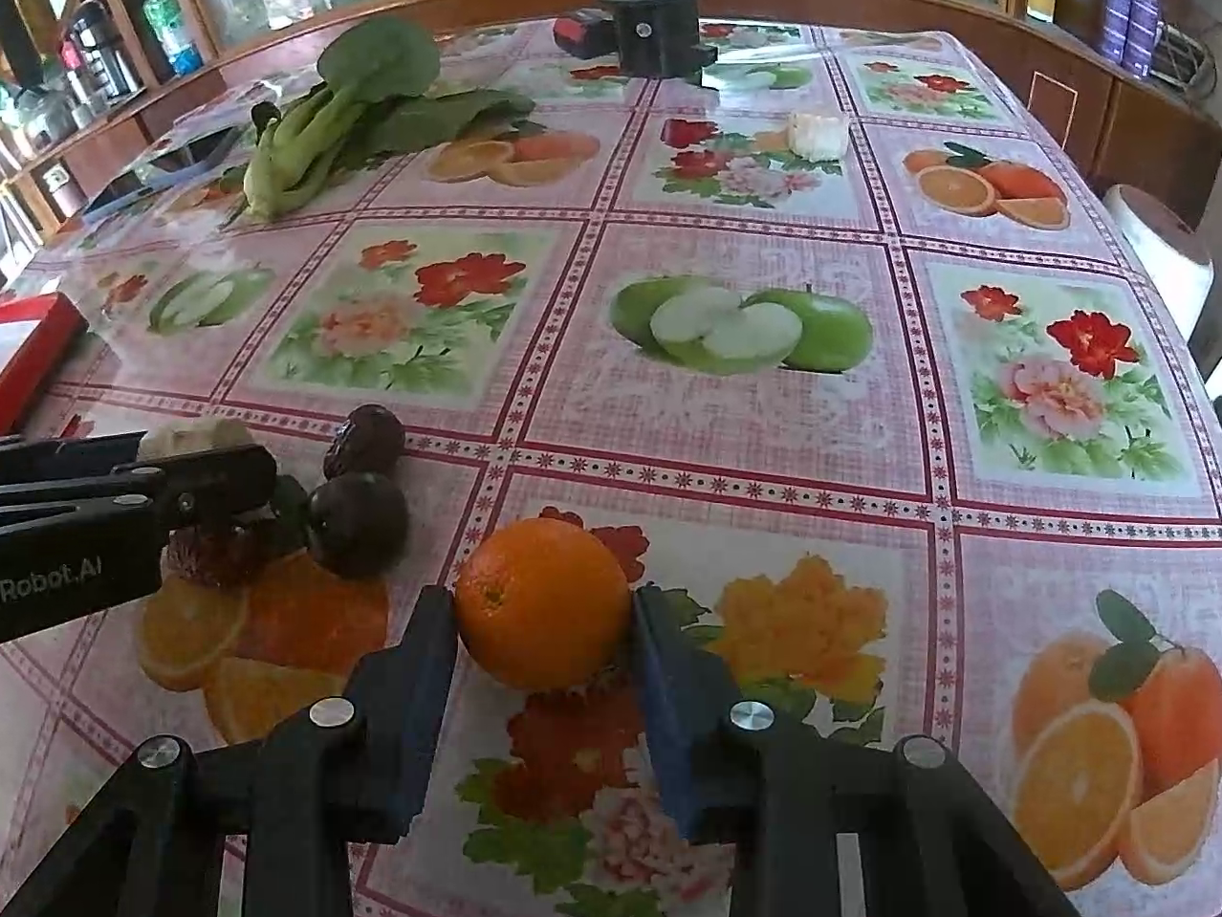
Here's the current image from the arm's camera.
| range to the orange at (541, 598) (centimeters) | 10.8 |
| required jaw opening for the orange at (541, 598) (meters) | 0.035 |
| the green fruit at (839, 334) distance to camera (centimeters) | 16.6 |
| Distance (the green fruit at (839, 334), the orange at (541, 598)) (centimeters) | 12.9 |
